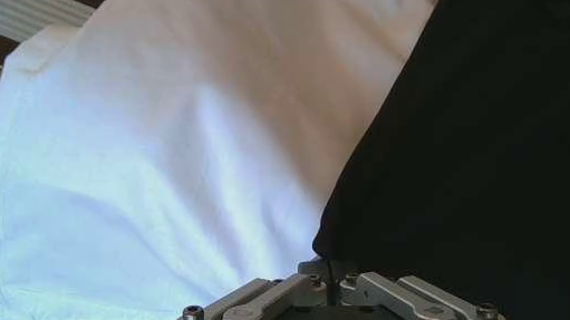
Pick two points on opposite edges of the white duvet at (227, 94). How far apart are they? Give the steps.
True span ≈ 16.9 cm
Endpoints: (99, 9), (340, 169)
Span in the image = √((340 - 99)² + (169 - 9)²) = 289 px
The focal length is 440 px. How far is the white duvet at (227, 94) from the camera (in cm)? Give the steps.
Distance from the camera = focal length · true span / span in the image = 440 · 16.9 / 289 = 25.7 cm
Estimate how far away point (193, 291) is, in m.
0.243
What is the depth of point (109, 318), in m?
0.263
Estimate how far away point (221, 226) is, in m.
0.235
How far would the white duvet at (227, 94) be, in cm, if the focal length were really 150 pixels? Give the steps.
Distance from the camera = focal length · true span / span in the image = 150 · 16.9 / 289 = 8.8 cm
